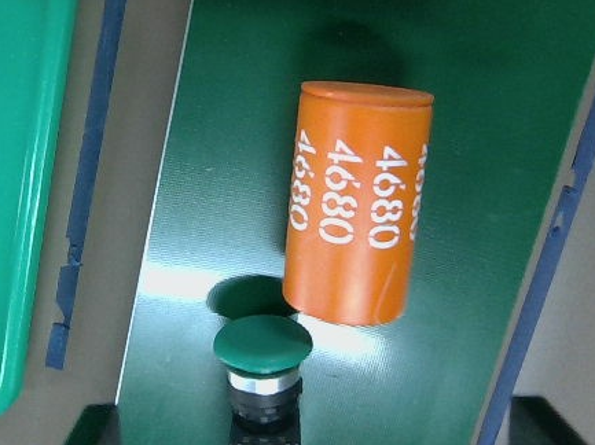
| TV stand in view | No. |
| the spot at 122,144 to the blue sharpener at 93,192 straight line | Blue sharpener not found. |
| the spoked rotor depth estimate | No spoked rotor in view. |
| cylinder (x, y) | 356,205 |
